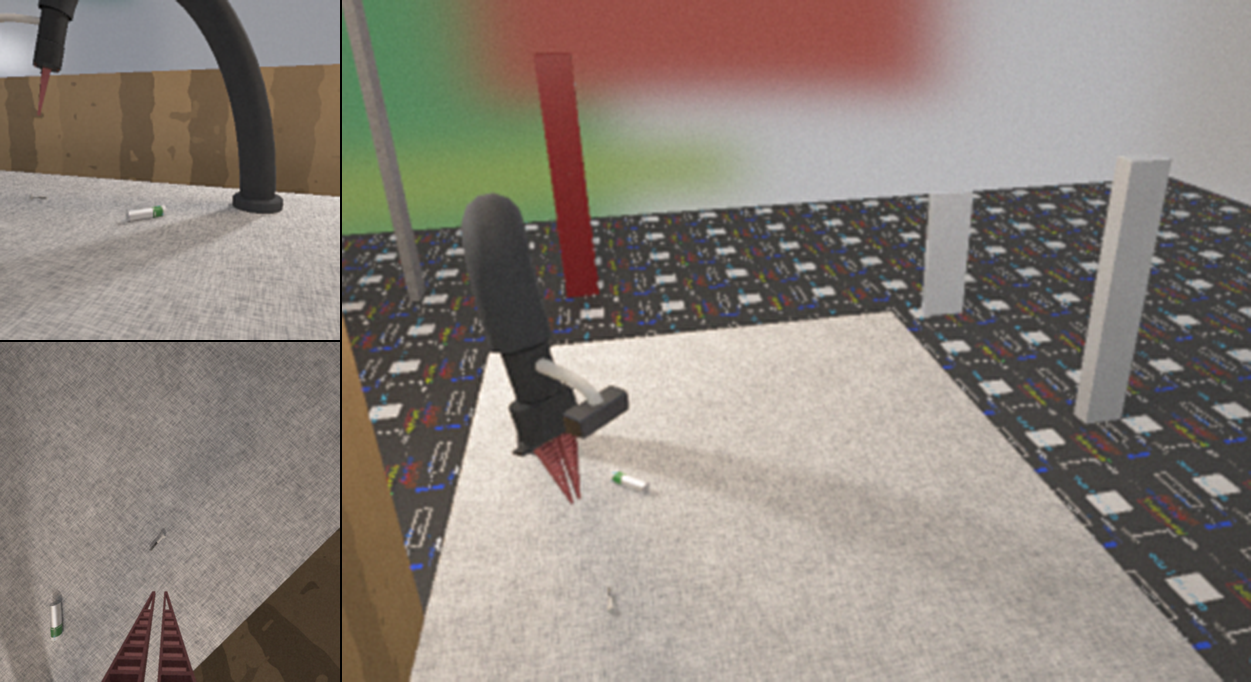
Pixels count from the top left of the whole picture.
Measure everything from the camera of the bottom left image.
how far away is the bolt at [158, 541] from the camera in this shot
[1] 53.3 cm
[2] 29.0 cm
2
Which is closer: the surface at [332, 607], the battery at [56, 620]?
[1] the battery at [56, 620]
[2] the surface at [332, 607]
1
So how far is the surface at [249, 546] from the bolt at [158, 541]?
[1] 5.2 cm
[2] 16.9 cm
[3] 9.4 cm
2
Say whether the surface at [30, 388] is located less than 80 cm from the camera that shot this.
[1] Yes
[2] No
1
Is the surface at [249, 546] less than 50 cm out from the lens?
[1] Yes
[2] No
1
Need depth of the surface at [201, 567] from the camera.
[1] 110.6 cm
[2] 57.1 cm
[3] 214.2 cm
[4] 29.5 cm
4
Please report the distance between the lens and the surface at [48, 507].
[1] 142.3 cm
[2] 65.8 cm
[3] 14.1 cm
[4] 30.4 cm
4
